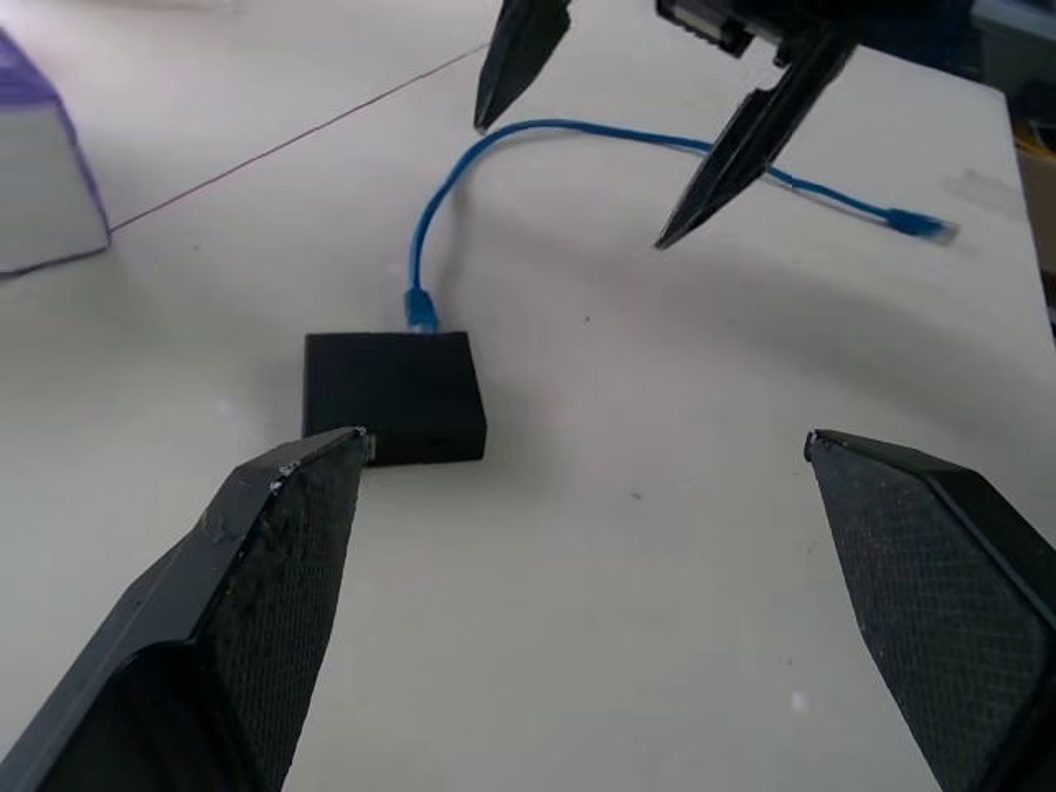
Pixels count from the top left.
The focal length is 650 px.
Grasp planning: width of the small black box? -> 5.4 cm
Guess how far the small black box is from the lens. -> 20.5 cm
